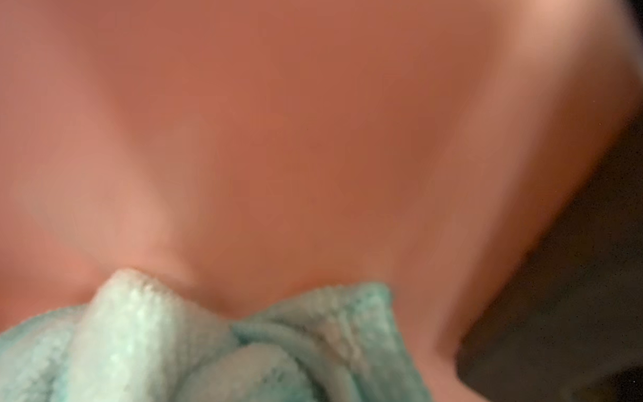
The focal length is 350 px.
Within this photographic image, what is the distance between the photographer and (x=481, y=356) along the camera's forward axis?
64 millimetres

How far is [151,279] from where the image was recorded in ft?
0.248

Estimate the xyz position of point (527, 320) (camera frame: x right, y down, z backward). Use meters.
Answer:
(0.034, 0.019, -0.060)

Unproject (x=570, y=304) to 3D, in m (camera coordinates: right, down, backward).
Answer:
(0.039, 0.015, -0.058)

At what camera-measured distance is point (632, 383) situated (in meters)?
0.067

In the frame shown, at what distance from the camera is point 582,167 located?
59mm

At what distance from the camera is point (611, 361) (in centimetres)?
6.0

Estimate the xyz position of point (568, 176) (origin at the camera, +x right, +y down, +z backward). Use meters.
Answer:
(0.040, -0.004, -0.060)

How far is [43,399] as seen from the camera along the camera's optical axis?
0.222 ft

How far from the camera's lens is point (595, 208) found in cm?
5.7

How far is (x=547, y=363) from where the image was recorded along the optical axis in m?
0.063

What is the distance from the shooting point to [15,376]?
0.220 feet
